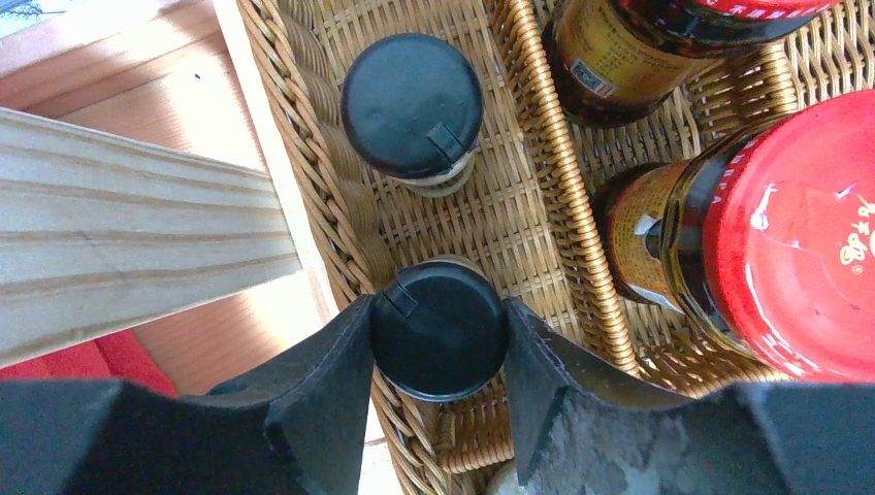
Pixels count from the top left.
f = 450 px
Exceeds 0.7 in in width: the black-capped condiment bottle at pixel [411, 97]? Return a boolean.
True
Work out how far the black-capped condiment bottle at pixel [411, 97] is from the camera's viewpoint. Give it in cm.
~12.1 cm
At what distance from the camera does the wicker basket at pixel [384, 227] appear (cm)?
~23.2 cm
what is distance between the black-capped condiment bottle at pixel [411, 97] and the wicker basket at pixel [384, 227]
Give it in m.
~0.116 m
